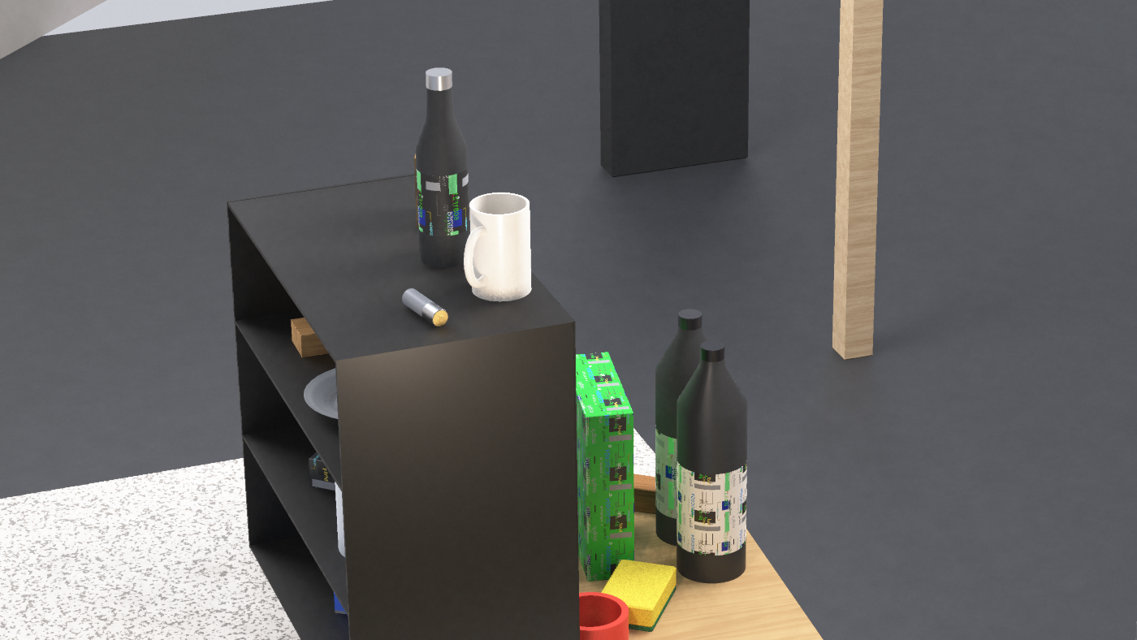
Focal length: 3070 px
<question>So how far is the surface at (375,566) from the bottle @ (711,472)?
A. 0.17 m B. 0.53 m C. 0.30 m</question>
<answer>B</answer>
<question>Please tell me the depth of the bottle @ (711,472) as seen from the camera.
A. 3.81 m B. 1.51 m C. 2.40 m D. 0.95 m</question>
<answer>A</answer>
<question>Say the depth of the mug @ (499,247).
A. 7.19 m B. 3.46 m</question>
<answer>B</answer>
